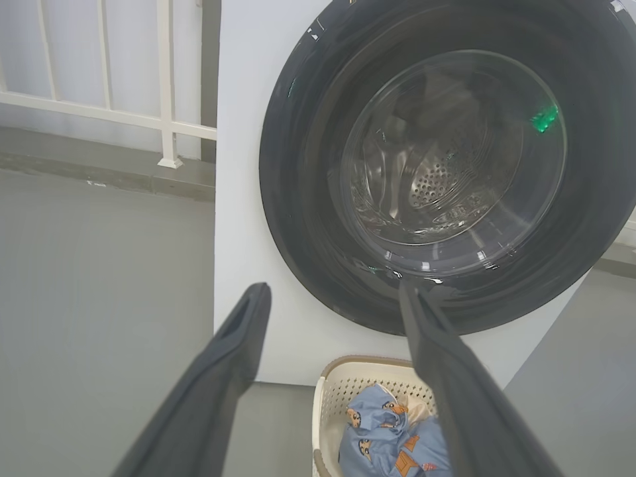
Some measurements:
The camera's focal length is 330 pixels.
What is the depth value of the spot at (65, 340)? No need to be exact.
646 mm

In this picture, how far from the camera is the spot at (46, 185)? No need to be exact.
1095 mm

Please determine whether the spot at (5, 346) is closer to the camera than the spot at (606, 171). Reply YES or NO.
NO

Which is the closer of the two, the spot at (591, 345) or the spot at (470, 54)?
the spot at (470, 54)

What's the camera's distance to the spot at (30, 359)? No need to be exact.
599 mm

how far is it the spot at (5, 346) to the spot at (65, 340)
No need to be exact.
93 mm

